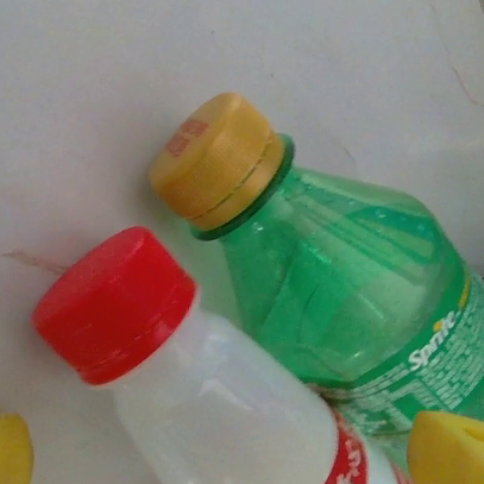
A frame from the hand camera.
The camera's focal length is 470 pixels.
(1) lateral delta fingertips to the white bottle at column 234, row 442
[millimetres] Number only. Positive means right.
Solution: 3
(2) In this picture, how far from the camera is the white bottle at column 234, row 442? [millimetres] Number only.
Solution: 91
